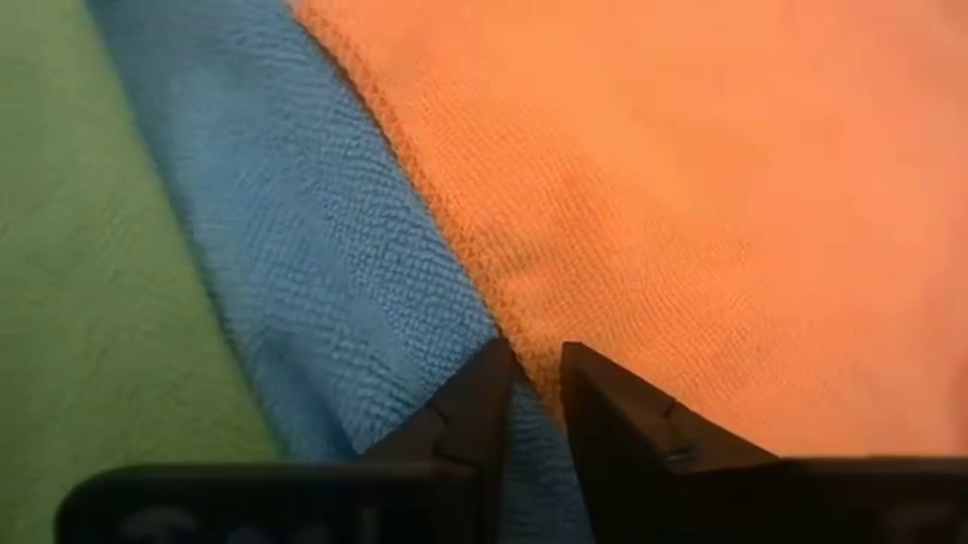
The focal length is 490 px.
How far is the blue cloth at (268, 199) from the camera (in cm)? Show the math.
True span: about 4.0 cm
Edge pixels: (194, 244), (380, 134)
Span in pixels = sqrt((380 - 194)^2 + (244 - 134)^2) = 216 px
Distance = focal length * true span / span in pixels = 490 * 4.0 / 216 = 9.1 cm
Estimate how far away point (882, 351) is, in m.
0.134
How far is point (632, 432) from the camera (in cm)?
6.5
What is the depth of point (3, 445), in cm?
7.5
